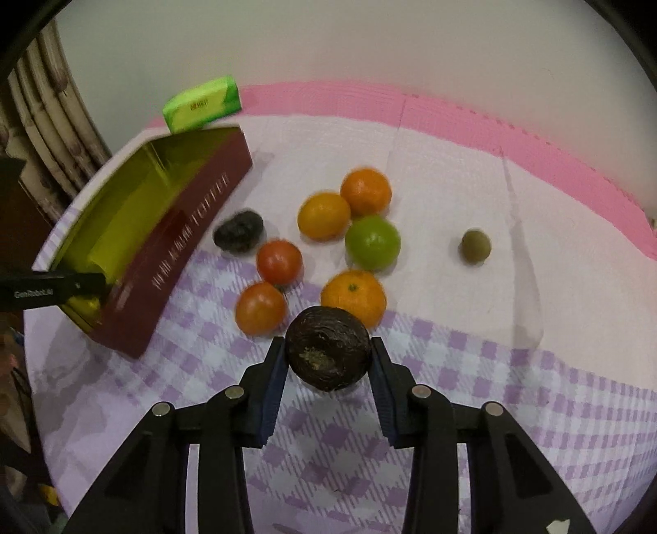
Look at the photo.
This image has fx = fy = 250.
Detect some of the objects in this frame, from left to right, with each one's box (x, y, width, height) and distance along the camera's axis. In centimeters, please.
- maroon cardboard box: [90, 127, 162, 231]; 13.7 cm
- green tissue pack: [163, 76, 78, 58]; 30.0 cm
- dark wrinkled avocado: [213, 210, 51, 43]; 16.7 cm
- red tomato: [235, 282, 52, 54]; 13.8 cm
- red tomato: [256, 239, 47, 47]; 15.3 cm
- dark wrinkled avocado: [285, 306, 86, 86]; 10.2 cm
- green lime: [345, 215, 56, 55]; 15.0 cm
- small olive green fruit: [459, 229, 33, 36]; 15.7 cm

